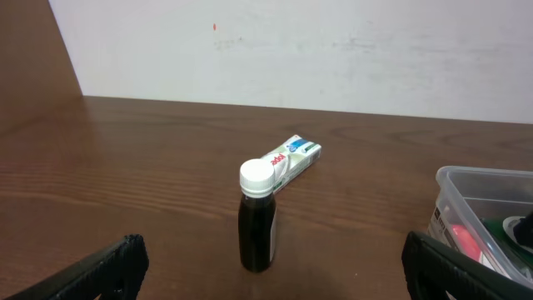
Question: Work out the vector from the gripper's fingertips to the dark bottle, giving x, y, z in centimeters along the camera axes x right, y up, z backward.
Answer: (-0.7, -1.1, -13.8)

